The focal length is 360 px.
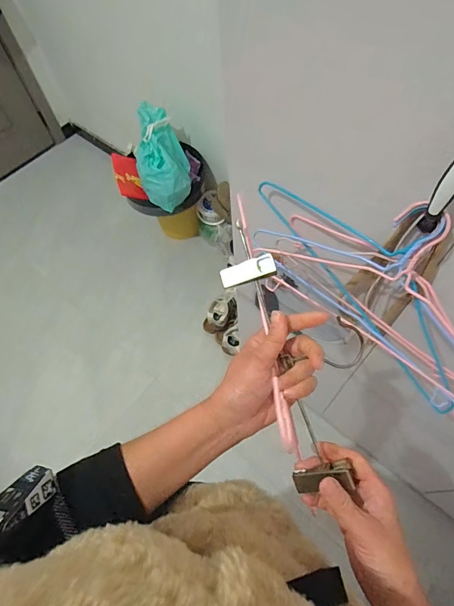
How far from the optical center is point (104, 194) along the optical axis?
2.180m

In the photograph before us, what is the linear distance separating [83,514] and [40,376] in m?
1.476

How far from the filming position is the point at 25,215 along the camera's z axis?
197.9 cm

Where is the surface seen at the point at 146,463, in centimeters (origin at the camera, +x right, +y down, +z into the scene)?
(-7.7, 15.4, 34.3)

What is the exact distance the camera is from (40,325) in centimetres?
172.1

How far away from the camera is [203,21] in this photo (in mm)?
2098

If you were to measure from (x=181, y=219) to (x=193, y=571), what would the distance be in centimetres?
173.3

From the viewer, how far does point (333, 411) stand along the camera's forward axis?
3.734ft

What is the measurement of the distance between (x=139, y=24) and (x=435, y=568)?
284.1 centimetres

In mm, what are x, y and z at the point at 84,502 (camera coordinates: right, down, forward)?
(-131, 183, 331)

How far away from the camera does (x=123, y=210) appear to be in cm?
215.0

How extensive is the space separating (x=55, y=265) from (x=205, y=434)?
174.7cm

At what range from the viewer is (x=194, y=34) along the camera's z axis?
2123 millimetres

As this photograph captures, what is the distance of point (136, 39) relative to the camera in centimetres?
204.7

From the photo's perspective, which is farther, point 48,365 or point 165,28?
point 165,28

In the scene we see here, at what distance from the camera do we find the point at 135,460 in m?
0.346

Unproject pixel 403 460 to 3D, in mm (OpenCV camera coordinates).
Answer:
(519, 465, 1058)

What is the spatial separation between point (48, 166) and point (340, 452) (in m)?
2.216

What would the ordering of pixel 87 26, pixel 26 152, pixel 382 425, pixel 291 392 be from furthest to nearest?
pixel 26 152, pixel 87 26, pixel 382 425, pixel 291 392

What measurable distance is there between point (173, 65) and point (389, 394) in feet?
7.387

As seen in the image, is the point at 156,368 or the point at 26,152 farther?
the point at 26,152

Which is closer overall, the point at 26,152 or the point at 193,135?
the point at 26,152

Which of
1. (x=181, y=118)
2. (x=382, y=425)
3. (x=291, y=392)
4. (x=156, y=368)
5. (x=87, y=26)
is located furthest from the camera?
(x=181, y=118)
